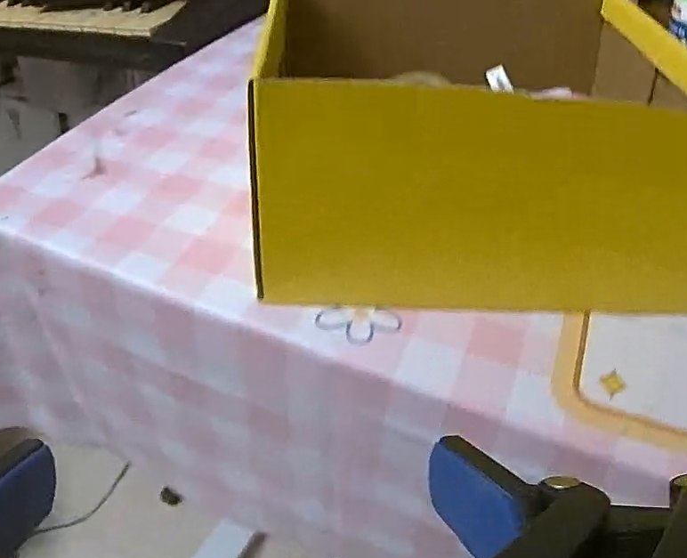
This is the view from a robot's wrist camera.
the spot at pixel [124, 131] z-depth: 18.0 in
the spot at pixel [389, 372] observed depth: 11.5 in
the spot at pixel [167, 339] to the spot at pixel [431, 169] straight line: 6.5 in
nearest to cam (the spot at pixel [431, 169]|the spot at pixel [326, 421]): the spot at pixel [431, 169]
camera proximity the spot at pixel [125, 62] vs the spot at pixel [167, 339]: the spot at pixel [167, 339]
viewer distance to the spot at pixel [146, 235]: 14.2 in
